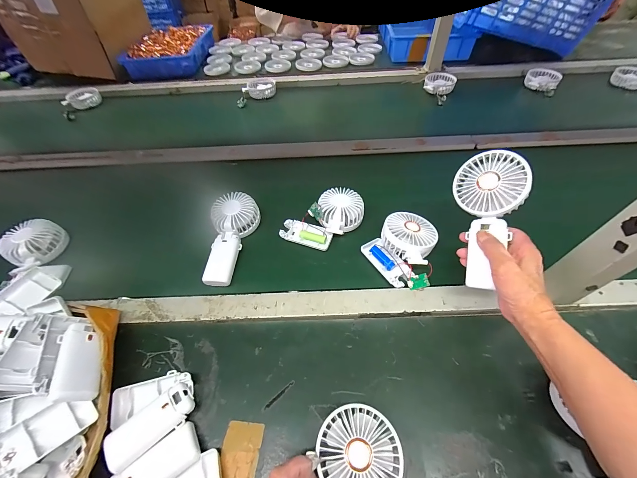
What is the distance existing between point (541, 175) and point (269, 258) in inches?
28.48

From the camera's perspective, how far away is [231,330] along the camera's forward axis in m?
0.395

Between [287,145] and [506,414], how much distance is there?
620 mm

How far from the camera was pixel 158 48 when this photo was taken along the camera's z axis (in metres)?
0.894

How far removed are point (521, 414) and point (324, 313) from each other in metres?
0.271

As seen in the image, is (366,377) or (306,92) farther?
(306,92)

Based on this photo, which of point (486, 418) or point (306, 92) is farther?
point (306, 92)

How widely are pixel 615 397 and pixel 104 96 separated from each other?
1.295 metres

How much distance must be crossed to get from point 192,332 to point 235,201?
9.18 inches

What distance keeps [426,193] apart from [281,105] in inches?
21.39

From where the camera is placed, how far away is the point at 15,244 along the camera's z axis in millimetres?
450

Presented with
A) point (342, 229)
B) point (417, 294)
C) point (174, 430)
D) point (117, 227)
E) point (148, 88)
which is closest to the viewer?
point (174, 430)

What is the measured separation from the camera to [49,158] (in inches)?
28.23

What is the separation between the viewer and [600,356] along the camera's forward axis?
256mm

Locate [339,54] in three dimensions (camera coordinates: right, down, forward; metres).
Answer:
(0.076, -0.655, 0.951)

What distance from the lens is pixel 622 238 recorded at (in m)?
0.290

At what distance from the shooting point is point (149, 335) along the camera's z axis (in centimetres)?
39.5

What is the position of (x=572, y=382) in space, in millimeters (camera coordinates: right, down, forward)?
(245, 139, 259)

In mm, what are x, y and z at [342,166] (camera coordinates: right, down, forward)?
(58, -178, 657)

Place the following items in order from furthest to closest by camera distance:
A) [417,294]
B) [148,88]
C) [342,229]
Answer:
[148,88] → [342,229] → [417,294]

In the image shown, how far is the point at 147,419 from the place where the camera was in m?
0.319

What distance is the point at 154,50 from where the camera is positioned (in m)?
0.882

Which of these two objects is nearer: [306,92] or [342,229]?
[342,229]
